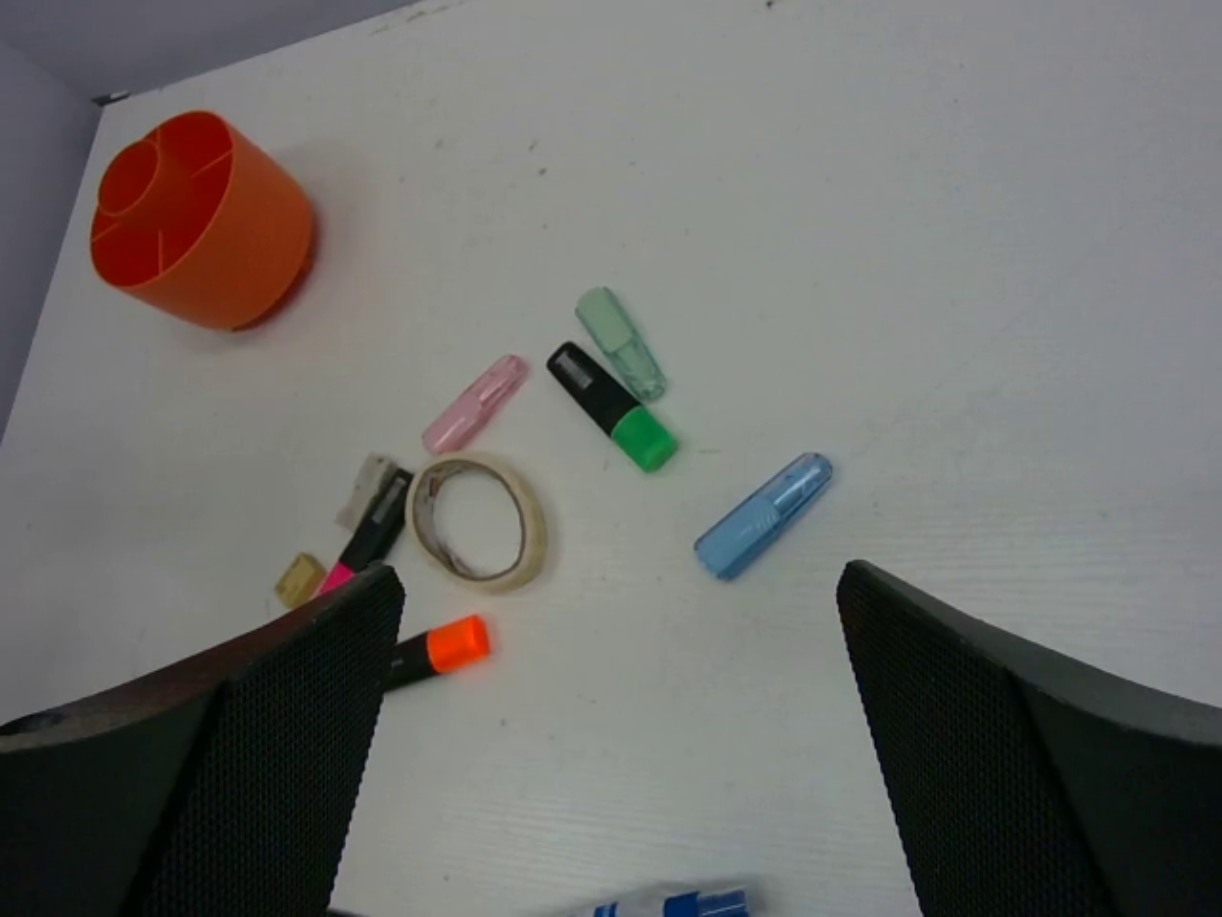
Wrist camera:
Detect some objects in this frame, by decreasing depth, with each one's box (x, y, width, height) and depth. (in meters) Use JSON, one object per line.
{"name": "orange plastic cup", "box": [90, 111, 225, 220], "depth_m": 0.579}
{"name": "gray eraser", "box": [336, 453, 61, 78], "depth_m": 0.507}
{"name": "pink highlighter", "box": [422, 355, 107, 100], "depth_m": 0.490}
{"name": "masking tape roll", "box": [407, 451, 141, 143], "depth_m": 0.486}
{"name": "light green highlighter", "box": [575, 287, 91, 114], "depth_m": 0.468}
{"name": "black and orange highlighter", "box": [384, 615, 107, 77], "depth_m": 0.440}
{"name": "black and green highlighter", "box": [546, 342, 132, 130], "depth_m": 0.439}
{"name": "blue highlighter", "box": [695, 453, 137, 128], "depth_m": 0.393}

